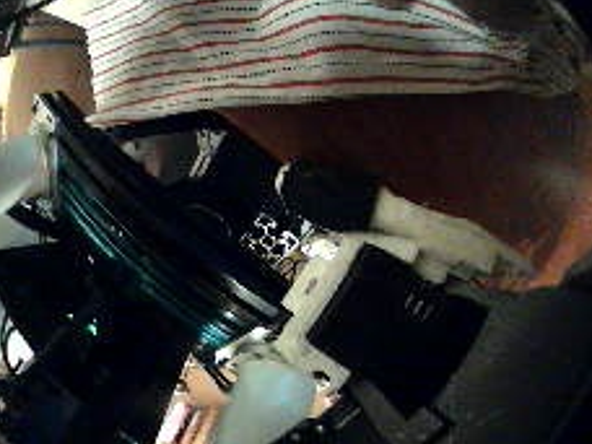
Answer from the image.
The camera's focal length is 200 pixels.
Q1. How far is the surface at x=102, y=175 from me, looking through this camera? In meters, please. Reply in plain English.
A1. The surface at x=102, y=175 is at a depth of 0.133 meters.

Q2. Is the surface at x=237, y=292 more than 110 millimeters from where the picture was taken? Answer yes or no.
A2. yes

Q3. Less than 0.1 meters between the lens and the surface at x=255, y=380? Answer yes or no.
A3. no

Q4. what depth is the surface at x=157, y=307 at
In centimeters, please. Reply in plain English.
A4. The distance from the camera to the surface at x=157, y=307 is 21.5 centimeters.

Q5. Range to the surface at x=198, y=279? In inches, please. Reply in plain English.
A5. From the viewpoint of this photo, the surface at x=198, y=279 is 6.7 inches away.

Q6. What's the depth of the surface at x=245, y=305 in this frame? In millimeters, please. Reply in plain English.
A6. The distance between the lens and the surface at x=245, y=305 is 179 millimeters.

